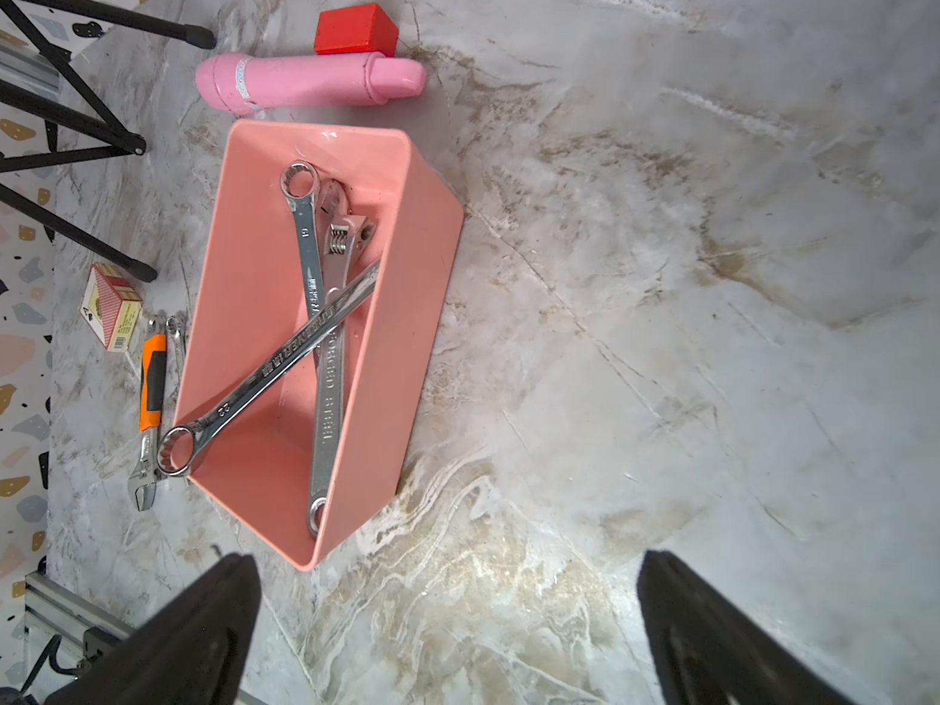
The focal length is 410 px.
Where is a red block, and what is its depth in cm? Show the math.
Pixel: (357, 27)
Opposite edges: (317, 27), (398, 30)
Size in pixels = √((398 - 317)² + (30 - 27)²) = 81 px
Actual size ≈ 6.3 cm
Depth = focal length × actual size / size in pixels = 410 × 6.3 / 81 = 31.9 cm
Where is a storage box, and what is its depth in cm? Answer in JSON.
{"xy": [252, 470], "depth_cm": 30.5}
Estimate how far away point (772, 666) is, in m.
0.062
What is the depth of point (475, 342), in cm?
27.6
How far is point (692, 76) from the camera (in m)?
0.220
